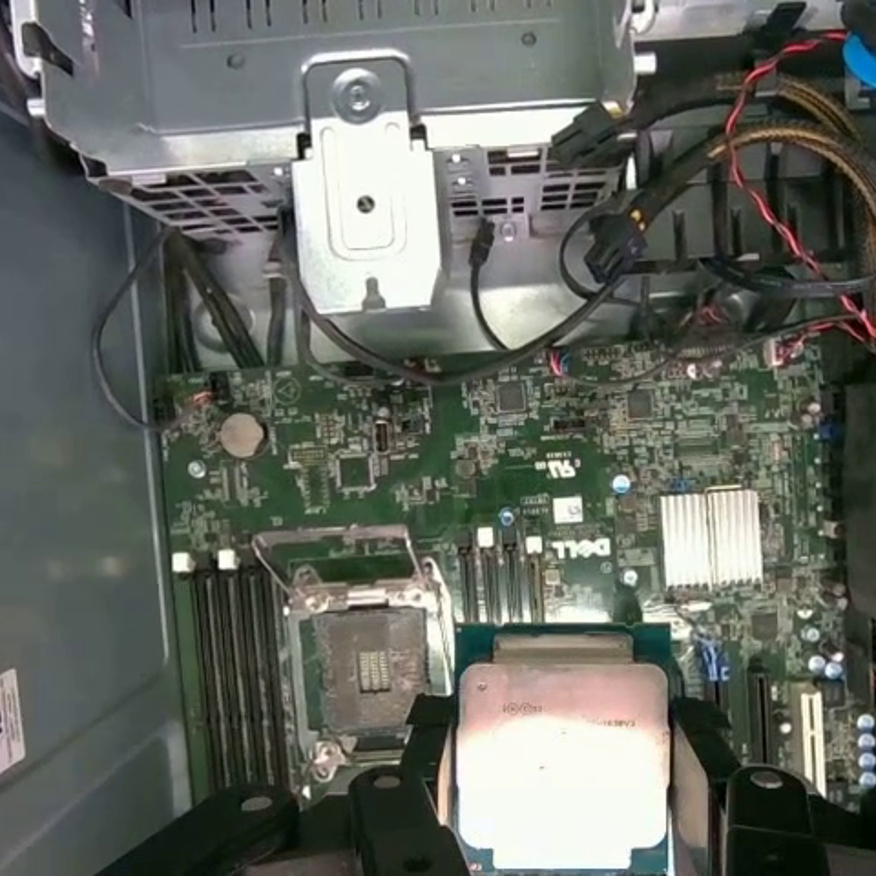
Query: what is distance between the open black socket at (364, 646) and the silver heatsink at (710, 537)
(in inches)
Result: My estimate is 6.5 in.
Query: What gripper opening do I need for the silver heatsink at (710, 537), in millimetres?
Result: Around 44 mm across.
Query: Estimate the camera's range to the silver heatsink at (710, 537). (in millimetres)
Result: I'd say 326 mm.
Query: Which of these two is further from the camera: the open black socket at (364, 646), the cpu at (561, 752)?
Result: The open black socket is the farther one.
